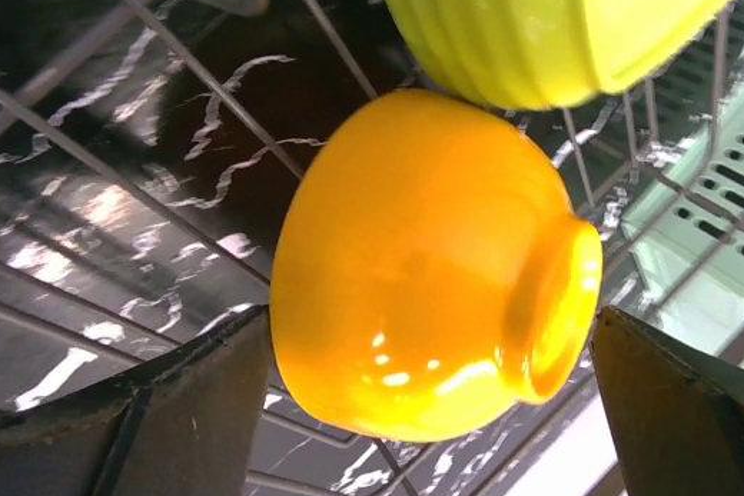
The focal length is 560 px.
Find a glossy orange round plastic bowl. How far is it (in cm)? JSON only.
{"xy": [438, 272], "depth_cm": 12.7}
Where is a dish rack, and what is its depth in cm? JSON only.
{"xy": [690, 165], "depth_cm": 35.6}
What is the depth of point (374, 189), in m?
0.13
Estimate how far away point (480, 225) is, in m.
0.13
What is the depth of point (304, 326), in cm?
13.0
